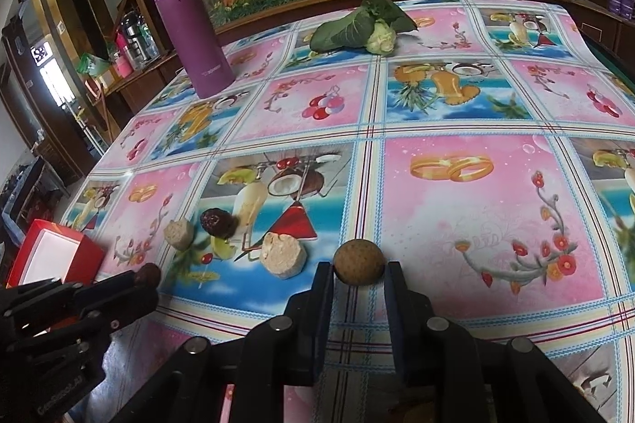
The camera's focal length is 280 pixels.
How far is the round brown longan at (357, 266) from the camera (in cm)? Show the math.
Actual span ≈ 2.2 cm
Edge pixels: (351, 286), (367, 240)
Span in pixels = sqrt((367 - 351)^2 + (286 - 240)^2) = 49 px
Distance from the camera = focal length * actual span / span in pixels = 280 * 2.2 / 49 = 12.6 cm
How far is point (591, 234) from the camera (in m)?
0.120
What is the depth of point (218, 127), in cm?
27.6
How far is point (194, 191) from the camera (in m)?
0.209
